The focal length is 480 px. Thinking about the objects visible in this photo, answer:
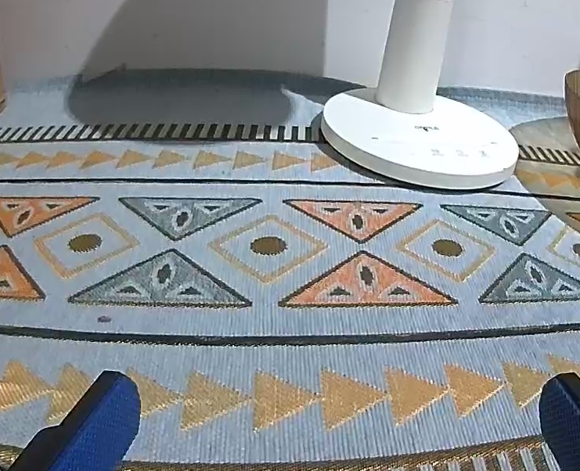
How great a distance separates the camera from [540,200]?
31.2cm

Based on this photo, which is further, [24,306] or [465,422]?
[24,306]

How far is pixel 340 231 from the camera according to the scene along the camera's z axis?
266 millimetres

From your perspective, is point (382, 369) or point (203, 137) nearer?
point (382, 369)

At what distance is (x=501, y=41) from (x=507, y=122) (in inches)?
3.23

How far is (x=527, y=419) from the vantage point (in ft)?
0.554

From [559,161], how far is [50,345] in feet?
1.312

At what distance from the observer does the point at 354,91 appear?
400mm

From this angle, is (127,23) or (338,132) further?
(127,23)

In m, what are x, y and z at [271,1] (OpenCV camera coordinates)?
(-0.020, -0.207, 0.393)

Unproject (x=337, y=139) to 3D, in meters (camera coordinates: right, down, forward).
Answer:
(0.033, -0.067, 0.329)

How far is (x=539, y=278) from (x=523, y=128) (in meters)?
0.232

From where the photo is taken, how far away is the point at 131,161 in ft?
1.032

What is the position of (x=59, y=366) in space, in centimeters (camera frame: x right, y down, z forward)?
(-9.6, 5.3, 17.7)

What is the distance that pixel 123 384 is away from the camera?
10.3 centimetres

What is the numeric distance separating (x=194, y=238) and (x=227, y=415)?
0.360ft

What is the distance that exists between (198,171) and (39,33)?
25.4 cm

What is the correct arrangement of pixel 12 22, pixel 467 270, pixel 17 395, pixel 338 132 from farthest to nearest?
1. pixel 12 22
2. pixel 338 132
3. pixel 467 270
4. pixel 17 395

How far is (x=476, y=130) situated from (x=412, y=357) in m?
0.236

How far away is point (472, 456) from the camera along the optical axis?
156mm

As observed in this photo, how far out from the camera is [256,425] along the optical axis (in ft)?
0.543

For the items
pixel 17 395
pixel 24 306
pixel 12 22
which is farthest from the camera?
pixel 12 22

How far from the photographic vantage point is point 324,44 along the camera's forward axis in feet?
1.371
